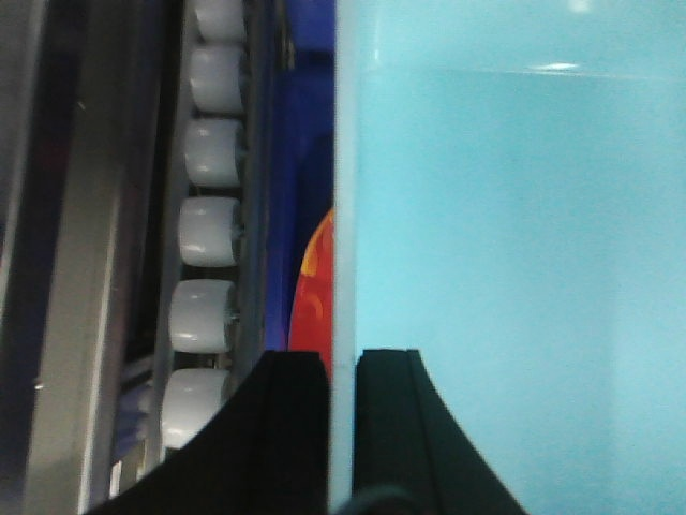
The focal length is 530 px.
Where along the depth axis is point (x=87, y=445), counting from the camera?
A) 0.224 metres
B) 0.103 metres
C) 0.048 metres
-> A
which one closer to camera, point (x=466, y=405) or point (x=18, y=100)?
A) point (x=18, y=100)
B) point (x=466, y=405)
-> B
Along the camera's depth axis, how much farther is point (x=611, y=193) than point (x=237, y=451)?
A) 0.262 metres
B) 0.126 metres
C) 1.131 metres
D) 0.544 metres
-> B
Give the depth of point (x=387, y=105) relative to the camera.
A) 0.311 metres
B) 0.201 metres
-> B
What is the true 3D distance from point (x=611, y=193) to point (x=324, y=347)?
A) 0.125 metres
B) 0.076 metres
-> A
